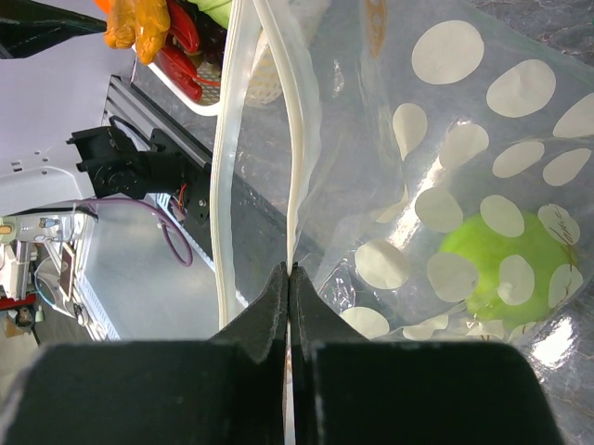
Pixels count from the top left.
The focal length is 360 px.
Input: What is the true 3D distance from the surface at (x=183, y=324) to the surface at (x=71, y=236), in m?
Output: Around 0.477m, point to point.
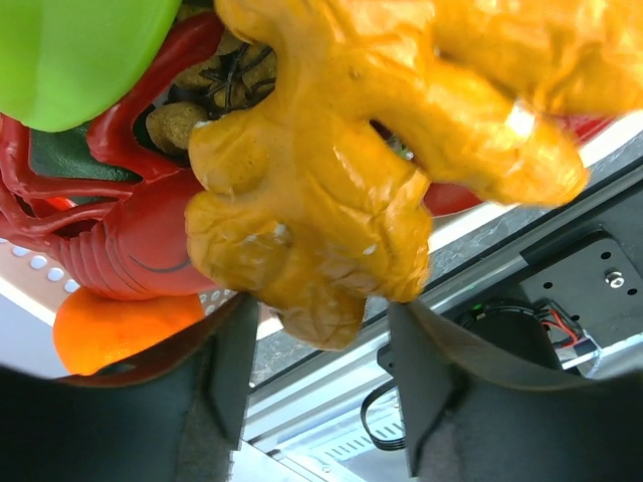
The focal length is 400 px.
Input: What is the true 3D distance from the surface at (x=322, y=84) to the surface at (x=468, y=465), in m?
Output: Around 0.077m, point to point.
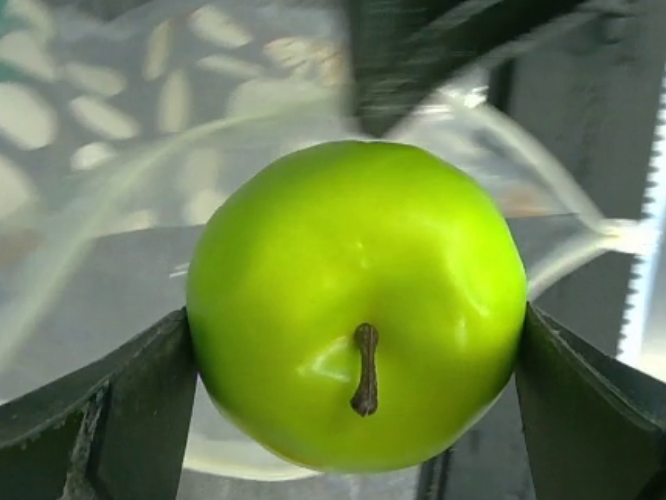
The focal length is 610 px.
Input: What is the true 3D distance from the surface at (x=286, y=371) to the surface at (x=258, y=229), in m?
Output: Around 0.029m, point to point.
